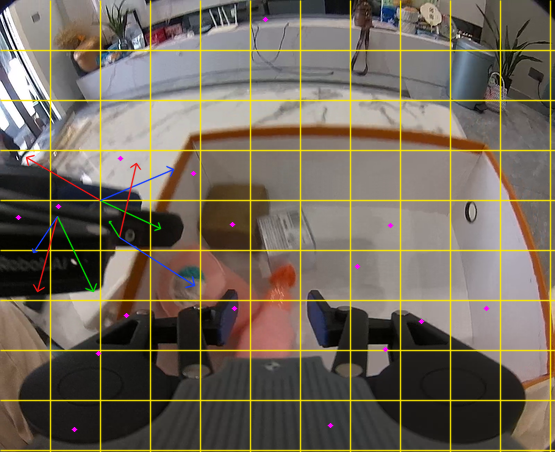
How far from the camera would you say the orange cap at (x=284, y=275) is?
Roughly 22.7 centimeters from the viewpoint.
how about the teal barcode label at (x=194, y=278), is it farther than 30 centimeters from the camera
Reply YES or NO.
NO
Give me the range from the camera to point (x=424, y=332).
Maybe 7.2 centimeters.
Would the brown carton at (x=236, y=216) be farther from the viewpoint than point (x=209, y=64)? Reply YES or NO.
NO
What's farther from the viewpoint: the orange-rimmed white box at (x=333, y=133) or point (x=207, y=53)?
That's point (x=207, y=53).
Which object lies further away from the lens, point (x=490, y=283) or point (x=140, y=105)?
Point (x=140, y=105).
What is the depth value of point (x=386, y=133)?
It's about 19.8 centimeters away.
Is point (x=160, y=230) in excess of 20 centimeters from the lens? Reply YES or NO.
NO
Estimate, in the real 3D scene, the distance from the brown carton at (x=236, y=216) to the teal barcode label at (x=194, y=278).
roughly 9.3 centimeters
